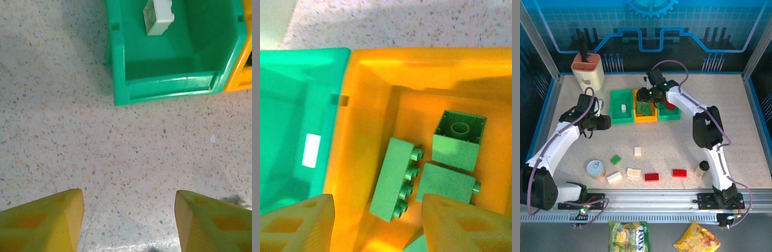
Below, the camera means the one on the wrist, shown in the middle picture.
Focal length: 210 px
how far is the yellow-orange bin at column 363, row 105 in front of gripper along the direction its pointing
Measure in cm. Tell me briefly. 6.4cm more.
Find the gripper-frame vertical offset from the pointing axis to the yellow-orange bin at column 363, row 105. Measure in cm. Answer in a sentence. Nudge it 2.4cm up.
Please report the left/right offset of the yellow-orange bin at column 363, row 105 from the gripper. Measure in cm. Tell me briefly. Best guess: 0.9cm to the left.
